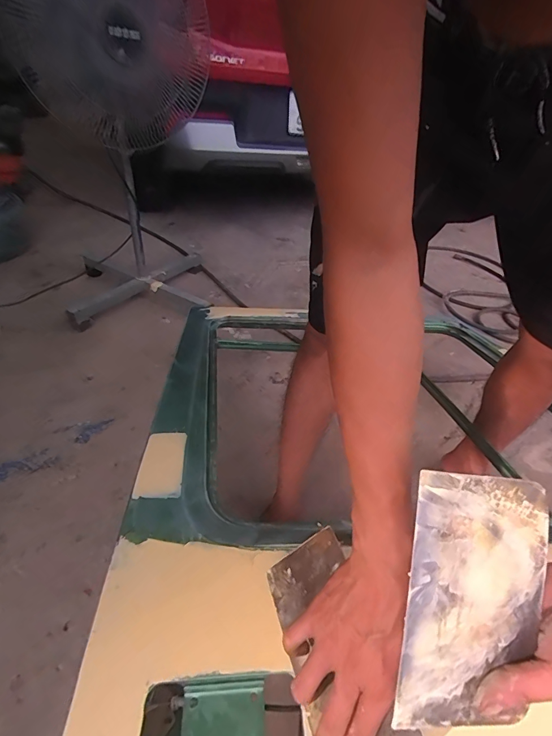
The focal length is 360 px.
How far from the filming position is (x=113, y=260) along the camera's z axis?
138.0 centimetres

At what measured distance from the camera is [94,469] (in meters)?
0.84

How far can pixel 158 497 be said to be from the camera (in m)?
0.51

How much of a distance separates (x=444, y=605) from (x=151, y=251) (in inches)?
59.70

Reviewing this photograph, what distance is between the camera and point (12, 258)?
1.59m

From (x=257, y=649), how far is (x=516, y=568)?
270 mm

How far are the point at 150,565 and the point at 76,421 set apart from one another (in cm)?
63.5

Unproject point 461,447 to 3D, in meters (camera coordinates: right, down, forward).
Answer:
(0.428, 0.183, 0.832)

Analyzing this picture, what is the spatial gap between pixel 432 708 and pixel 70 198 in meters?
2.39

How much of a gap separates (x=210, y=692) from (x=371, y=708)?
17.8cm

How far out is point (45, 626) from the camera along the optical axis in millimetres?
608

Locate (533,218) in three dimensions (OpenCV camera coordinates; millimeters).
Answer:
(303, -177, 426)

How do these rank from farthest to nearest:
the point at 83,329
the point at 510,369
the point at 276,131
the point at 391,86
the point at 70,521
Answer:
1. the point at 276,131
2. the point at 83,329
3. the point at 70,521
4. the point at 510,369
5. the point at 391,86

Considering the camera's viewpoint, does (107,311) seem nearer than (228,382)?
No

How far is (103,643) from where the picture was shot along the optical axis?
369 mm

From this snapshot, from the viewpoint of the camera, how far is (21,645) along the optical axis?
23.05 inches

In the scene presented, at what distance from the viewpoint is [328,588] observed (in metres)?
0.32

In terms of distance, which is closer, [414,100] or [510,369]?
[414,100]

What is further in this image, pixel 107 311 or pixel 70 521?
pixel 107 311

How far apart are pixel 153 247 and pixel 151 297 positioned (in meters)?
0.25

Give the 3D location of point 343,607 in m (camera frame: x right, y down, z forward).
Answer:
(0.056, 0.199, 0.301)

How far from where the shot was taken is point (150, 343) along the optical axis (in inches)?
49.66

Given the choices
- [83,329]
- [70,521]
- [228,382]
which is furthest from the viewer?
[83,329]
